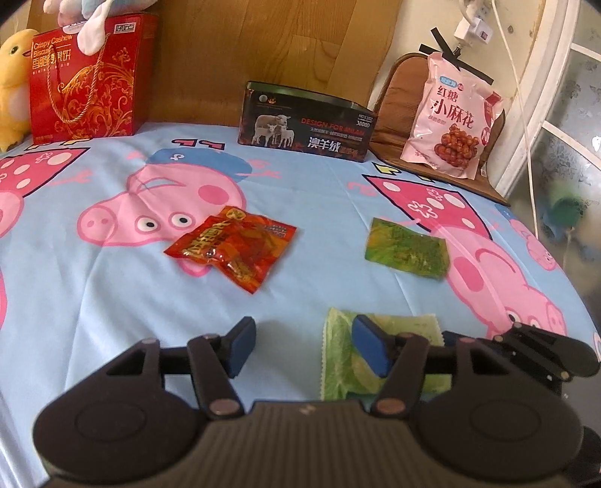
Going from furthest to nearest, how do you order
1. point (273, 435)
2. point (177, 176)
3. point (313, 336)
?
point (177, 176) → point (313, 336) → point (273, 435)

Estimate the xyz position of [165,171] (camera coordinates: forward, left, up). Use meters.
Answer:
(0.265, 0.154, 0.094)

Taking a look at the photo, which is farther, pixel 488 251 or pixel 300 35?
pixel 300 35

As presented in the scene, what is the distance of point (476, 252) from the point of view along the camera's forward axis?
0.30 m

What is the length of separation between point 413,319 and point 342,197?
0.17 m

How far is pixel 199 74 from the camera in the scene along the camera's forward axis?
1.267 ft

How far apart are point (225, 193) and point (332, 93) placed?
35.1cm

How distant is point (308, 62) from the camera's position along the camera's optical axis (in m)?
0.41

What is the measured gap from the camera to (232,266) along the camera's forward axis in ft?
0.59

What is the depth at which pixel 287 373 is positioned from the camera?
146 mm

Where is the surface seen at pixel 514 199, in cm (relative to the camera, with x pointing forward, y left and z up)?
(60.7, -57.2, 16.4)

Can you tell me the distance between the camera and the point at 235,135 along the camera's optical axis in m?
0.40

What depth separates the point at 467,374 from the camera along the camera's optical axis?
66mm

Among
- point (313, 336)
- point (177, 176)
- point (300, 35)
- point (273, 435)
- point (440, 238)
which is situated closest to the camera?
point (273, 435)

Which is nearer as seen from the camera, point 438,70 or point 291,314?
point 291,314

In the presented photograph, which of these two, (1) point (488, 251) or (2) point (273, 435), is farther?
(1) point (488, 251)

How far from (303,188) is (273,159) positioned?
7.9cm

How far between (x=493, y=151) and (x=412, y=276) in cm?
64.1

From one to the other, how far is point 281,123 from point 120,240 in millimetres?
274

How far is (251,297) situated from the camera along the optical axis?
178 millimetres

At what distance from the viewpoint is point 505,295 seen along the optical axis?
0.829 feet

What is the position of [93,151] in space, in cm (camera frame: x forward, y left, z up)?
(27.0, 28.4, 14.2)

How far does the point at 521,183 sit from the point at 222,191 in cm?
74.9
